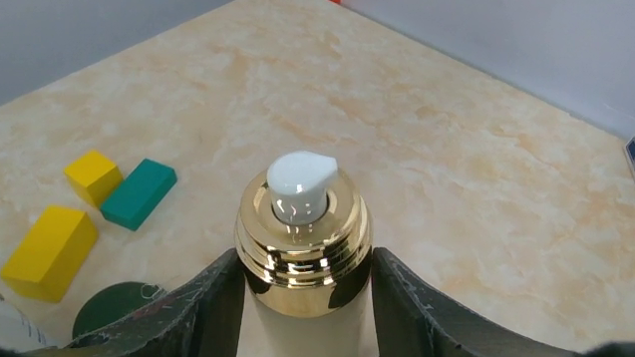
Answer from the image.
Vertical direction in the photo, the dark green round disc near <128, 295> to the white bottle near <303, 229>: up.
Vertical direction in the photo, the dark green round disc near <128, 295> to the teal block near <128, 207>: up.
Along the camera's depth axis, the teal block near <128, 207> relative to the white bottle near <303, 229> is farther.
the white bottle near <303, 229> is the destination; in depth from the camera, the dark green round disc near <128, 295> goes closer
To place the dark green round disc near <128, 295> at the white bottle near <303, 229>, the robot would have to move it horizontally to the right in the image.
